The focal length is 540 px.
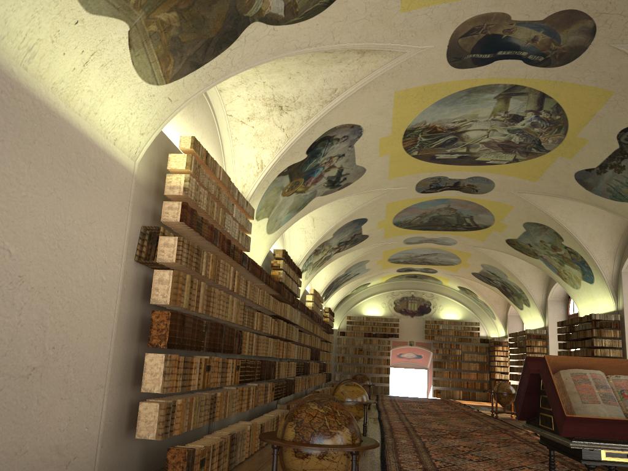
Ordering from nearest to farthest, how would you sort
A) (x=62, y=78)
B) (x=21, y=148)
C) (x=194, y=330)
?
(x=21, y=148)
(x=62, y=78)
(x=194, y=330)

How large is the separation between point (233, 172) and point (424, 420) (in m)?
11.7

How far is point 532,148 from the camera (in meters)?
13.8

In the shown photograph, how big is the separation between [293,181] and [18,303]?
8.63 metres

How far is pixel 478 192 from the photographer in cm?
1764

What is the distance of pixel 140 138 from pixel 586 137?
33.1 feet

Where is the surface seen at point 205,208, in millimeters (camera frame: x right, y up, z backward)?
(-1640, 566, -8193)

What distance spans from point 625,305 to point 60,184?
699 inches

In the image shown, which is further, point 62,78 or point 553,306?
point 553,306

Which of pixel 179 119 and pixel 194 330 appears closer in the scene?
pixel 194 330

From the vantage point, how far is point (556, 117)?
12015 mm

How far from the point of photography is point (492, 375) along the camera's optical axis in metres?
33.2

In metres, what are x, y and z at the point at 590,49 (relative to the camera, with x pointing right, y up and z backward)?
(4.85, 3.45, -9.53)

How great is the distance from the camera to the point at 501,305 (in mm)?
33143

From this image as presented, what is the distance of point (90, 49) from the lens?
18.2 ft

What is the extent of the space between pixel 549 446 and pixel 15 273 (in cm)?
565

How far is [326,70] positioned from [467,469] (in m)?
7.68

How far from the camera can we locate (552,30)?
9.22 m

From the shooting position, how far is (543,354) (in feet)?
84.2

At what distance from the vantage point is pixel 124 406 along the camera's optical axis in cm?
721

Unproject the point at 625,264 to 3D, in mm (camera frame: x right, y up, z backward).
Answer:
(10118, -574, -17676)

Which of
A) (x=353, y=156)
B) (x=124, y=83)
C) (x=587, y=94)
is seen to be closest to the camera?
(x=124, y=83)
